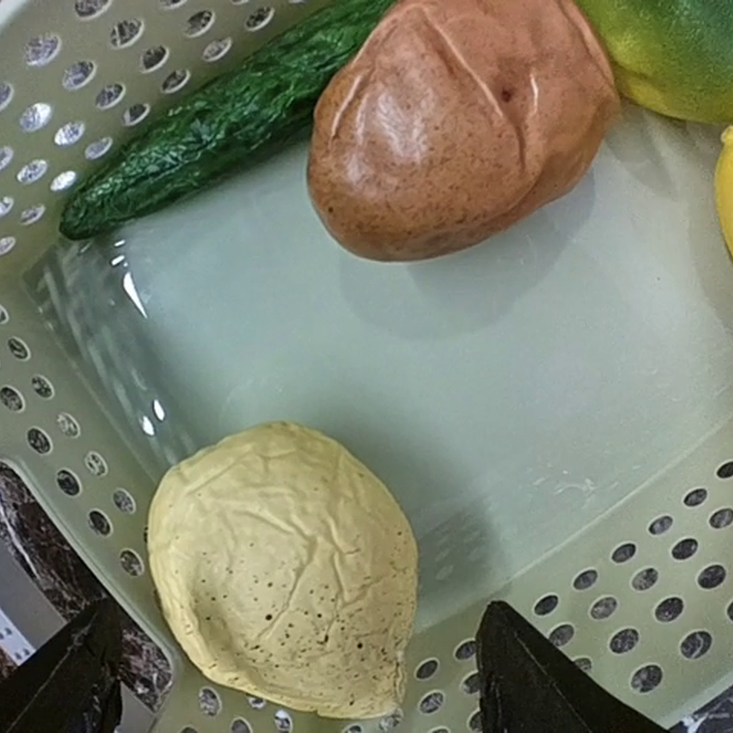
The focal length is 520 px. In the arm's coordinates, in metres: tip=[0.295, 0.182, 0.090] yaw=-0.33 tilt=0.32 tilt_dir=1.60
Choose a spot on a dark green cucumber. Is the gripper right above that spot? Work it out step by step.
Dark green cucumber: pixel (257, 106)
Where the gripper would land: (308, 594)
Error right in the image ~ -0.017 m
Error up in the image ~ 0.114 m
Image right, in the arm's axes = (cos(yaw), sin(yaw)) = (cos(-0.33), sin(-0.33)) = (0.946, -0.324)
Image up, in the arm's axes = (-sin(yaw), cos(yaw)) = (0.324, 0.946)
Move = error right * image right + error up * image up = -0.017 * (0.946, -0.324) + 0.114 * (0.324, 0.946) = (0.021, 0.113) m
Target = tip + move = (0.295, 0.182) + (0.021, 0.113) = (0.316, 0.295) m
Length of the move = sqrt(0.021**2 + 0.113**2) = 0.115 m
Lined up (within 0.02 m)? 0.115 >= 0.02, so no
